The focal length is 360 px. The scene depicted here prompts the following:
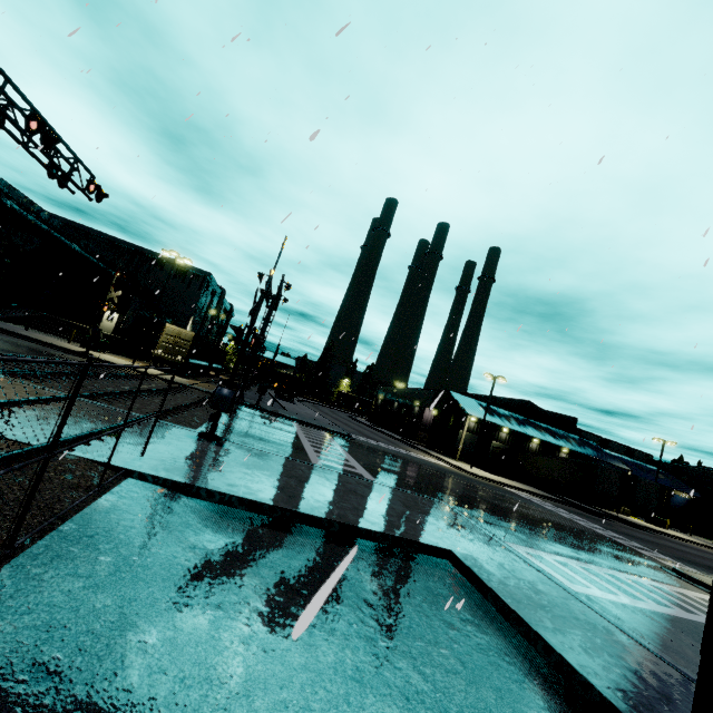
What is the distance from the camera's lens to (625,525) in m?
32.6

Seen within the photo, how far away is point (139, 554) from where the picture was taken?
4.53 meters

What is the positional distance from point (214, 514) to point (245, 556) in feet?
5.36

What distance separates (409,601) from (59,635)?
507cm

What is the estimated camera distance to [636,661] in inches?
224

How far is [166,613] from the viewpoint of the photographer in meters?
3.81

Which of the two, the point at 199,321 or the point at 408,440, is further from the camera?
the point at 199,321

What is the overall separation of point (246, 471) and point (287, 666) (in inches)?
221

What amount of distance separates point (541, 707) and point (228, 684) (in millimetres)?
4035

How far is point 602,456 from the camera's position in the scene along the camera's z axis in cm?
4575

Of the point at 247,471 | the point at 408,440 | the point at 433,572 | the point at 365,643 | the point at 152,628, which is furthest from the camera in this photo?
the point at 408,440

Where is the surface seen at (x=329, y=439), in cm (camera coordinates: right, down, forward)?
(-184, 558, 2397)

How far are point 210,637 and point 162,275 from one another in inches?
2528

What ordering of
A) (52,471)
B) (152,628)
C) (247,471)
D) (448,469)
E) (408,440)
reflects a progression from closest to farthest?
(152,628)
(52,471)
(247,471)
(448,469)
(408,440)

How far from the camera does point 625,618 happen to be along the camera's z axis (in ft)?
27.1

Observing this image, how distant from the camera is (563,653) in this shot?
518cm

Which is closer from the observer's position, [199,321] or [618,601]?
[618,601]

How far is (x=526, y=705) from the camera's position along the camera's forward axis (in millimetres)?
4535

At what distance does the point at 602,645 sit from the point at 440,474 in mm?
19696

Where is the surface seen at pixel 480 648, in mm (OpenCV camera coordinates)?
(1907, 4489, 5473)

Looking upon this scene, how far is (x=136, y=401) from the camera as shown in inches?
566

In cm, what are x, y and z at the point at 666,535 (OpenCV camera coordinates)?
(3103, 1788, 3566)

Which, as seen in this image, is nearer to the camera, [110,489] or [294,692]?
[294,692]
